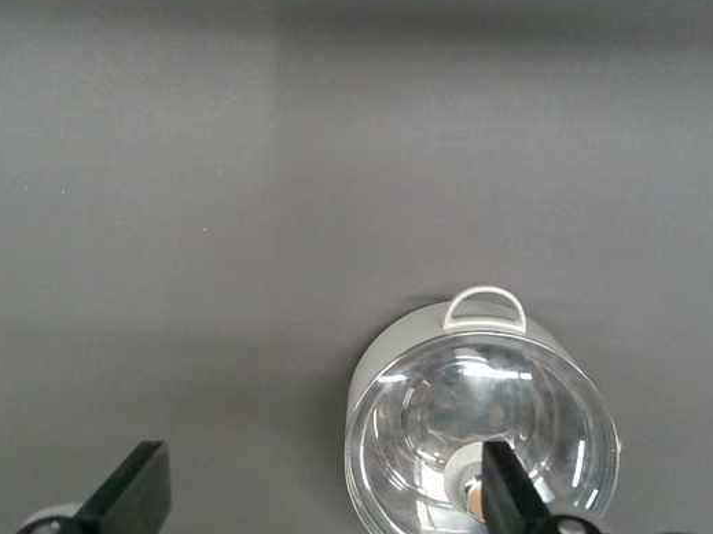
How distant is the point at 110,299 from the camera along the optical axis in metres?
0.595

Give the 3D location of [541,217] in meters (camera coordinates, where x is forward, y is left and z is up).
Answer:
(0.566, -0.197, 0.052)

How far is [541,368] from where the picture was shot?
1.686 feet

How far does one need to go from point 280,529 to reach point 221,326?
25.7 centimetres

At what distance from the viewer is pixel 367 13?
1.786 feet

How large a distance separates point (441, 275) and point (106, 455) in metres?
0.447

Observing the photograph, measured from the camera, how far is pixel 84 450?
2.041 feet

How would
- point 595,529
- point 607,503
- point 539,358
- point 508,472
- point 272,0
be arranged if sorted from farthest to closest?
point 272,0
point 607,503
point 539,358
point 508,472
point 595,529

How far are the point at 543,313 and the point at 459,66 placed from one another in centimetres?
27.7

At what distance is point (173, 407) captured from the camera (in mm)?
611

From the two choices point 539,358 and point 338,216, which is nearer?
point 539,358

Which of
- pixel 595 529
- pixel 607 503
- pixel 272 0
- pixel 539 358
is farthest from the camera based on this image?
pixel 272 0

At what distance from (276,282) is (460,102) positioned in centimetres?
27.3

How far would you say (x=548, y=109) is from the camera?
55.1 cm

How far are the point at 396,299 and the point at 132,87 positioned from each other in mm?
363

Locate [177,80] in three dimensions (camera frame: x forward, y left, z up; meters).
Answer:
(0.560, 0.189, 0.198)

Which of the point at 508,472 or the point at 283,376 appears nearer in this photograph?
the point at 508,472

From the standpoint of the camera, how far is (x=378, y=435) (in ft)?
1.822

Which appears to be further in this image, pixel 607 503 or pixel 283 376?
pixel 283 376

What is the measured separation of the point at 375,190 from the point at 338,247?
74 millimetres

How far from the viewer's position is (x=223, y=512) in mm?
628

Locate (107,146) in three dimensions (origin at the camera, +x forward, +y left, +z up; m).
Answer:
(0.571, 0.270, 0.131)

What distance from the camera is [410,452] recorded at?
58.0 centimetres
